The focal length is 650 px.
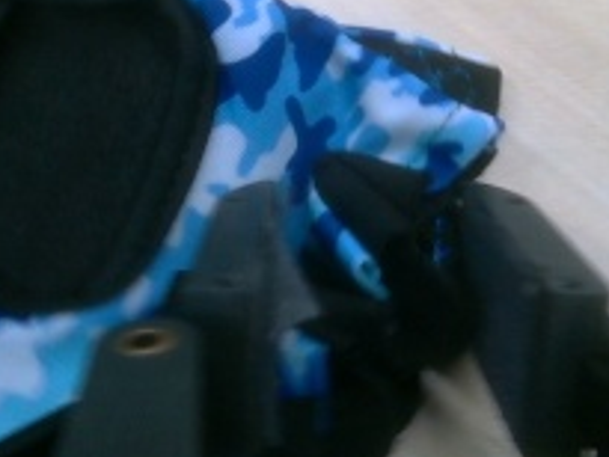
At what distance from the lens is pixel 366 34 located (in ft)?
0.326

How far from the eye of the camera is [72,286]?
0.289 feet

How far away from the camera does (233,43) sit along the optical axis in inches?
3.52

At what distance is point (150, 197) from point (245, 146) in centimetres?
1.5

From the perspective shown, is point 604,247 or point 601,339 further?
point 604,247

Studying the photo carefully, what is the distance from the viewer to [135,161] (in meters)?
0.090

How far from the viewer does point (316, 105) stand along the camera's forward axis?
0.094m

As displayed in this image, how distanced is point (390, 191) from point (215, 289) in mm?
33

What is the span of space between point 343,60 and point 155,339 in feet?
0.165

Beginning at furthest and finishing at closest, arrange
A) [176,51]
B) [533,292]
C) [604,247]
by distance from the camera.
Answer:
[604,247] → [176,51] → [533,292]

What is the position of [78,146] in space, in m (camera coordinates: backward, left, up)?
(-0.092, 0.032, 0.012)

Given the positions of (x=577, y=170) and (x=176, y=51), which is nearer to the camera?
(x=176, y=51)

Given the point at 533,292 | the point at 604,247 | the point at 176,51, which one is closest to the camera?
the point at 533,292

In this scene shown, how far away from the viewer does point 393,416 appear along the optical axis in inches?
3.43

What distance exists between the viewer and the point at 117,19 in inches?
3.66

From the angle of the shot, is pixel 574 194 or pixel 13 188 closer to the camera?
pixel 13 188

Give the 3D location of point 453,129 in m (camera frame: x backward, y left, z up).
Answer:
(-0.093, -0.022, 0.014)

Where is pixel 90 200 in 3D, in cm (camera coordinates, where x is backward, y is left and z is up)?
(-9.0, 3.0, 0.4)

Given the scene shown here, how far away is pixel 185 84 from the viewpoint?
0.292 feet

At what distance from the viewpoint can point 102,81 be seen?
9.3cm
